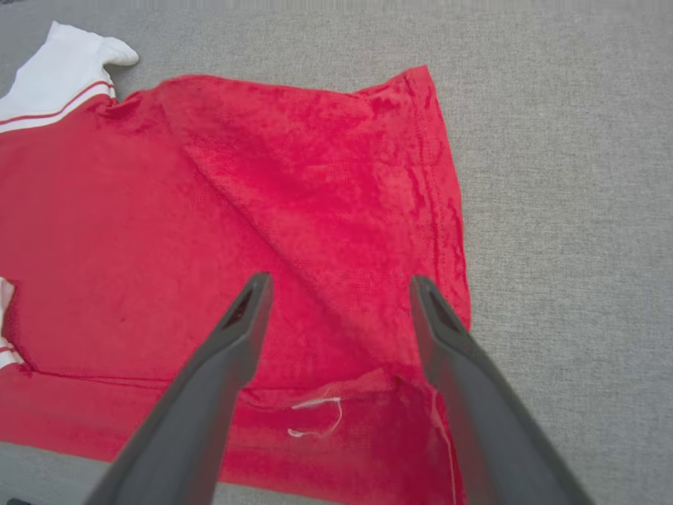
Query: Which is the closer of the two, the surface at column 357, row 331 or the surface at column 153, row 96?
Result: The surface at column 357, row 331.
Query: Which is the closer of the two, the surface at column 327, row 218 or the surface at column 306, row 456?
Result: The surface at column 306, row 456.
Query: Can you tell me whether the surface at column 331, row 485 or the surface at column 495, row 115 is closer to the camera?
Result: The surface at column 331, row 485.
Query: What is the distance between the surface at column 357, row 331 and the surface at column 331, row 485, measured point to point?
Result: Roughly 7.9 cm.
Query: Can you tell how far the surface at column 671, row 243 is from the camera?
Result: Roughly 18.2 cm.
